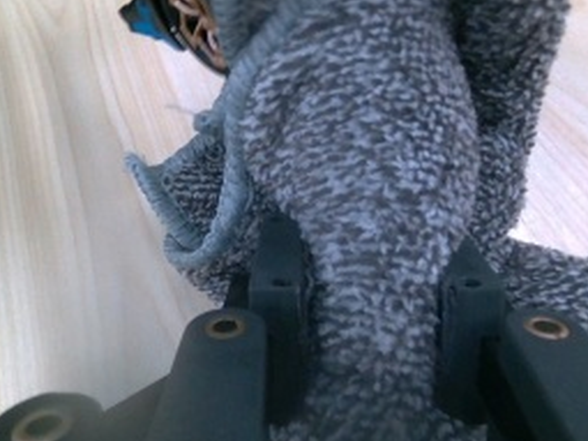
The estimated depth of the bunched grey terry cloth @ x=377, y=148 from the camera is 8cm.
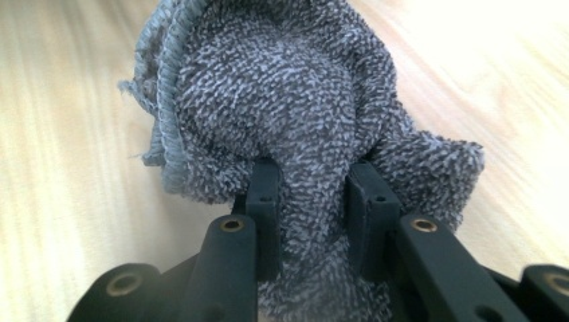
The estimated depth of the grey terry cloth @ x=289, y=101 from the camera is 8cm.
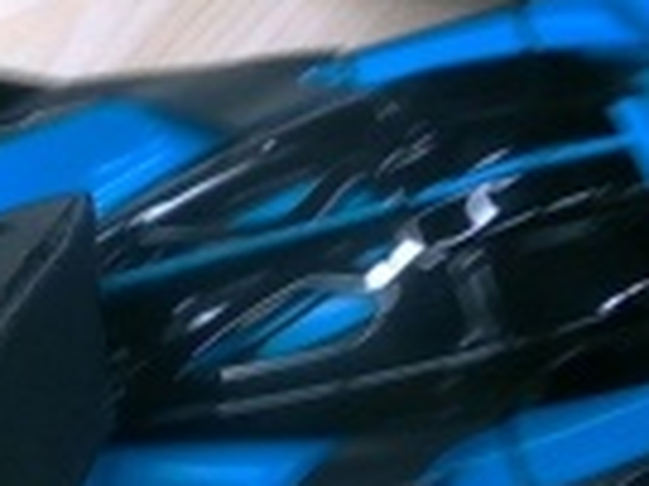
The estimated depth of the car @ x=459, y=214 from the camera is 10cm.
